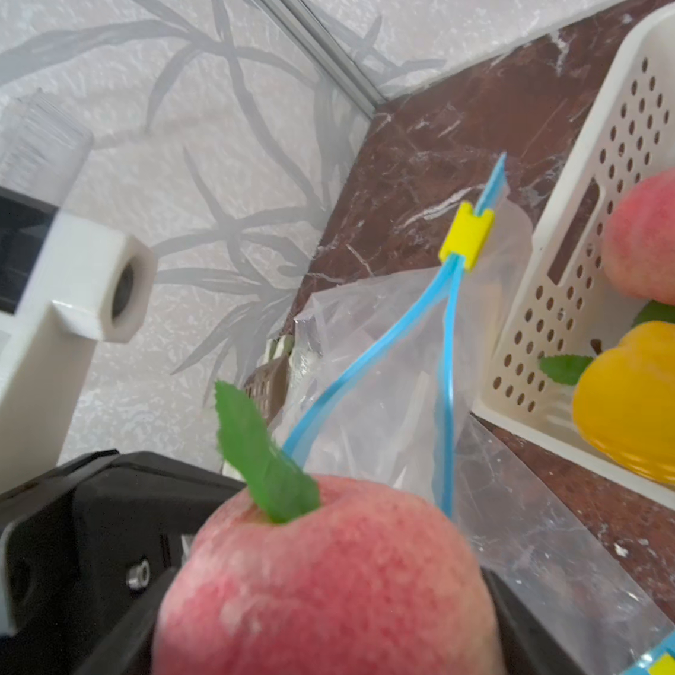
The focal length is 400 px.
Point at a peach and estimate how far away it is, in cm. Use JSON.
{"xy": [328, 611], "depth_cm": 6.1}
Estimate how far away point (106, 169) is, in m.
0.510
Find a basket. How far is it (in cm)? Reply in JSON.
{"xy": [668, 72], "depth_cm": 25.9}
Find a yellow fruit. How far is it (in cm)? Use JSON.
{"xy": [668, 401], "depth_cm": 18.8}
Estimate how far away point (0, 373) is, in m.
0.104
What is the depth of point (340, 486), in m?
0.085
